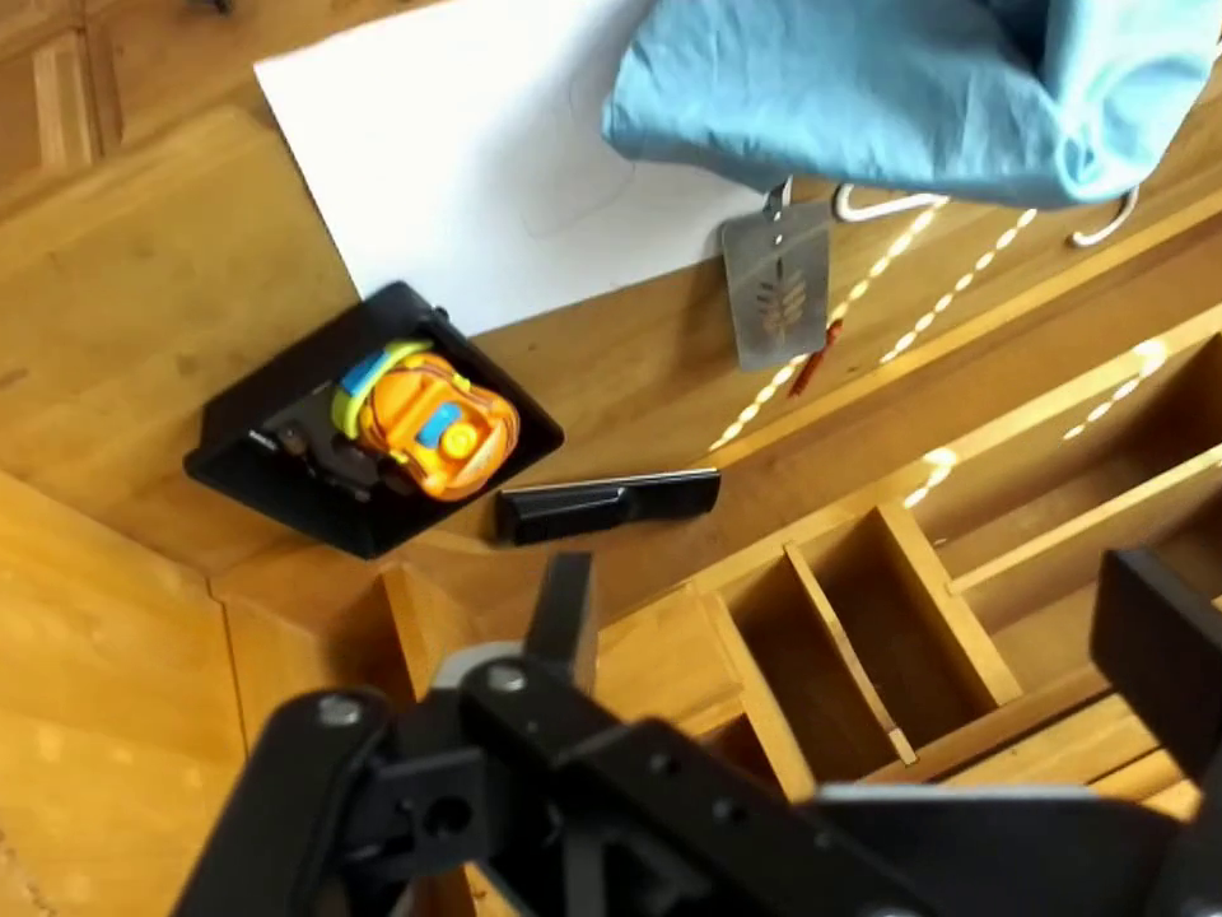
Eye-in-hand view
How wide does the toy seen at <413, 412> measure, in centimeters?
6.4 cm.

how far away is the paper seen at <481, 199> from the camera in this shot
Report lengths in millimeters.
519 mm.

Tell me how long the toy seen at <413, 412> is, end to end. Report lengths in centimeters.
10.6 cm.

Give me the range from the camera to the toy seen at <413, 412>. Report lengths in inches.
20.2 in.

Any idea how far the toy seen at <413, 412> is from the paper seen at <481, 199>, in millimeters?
124 mm.

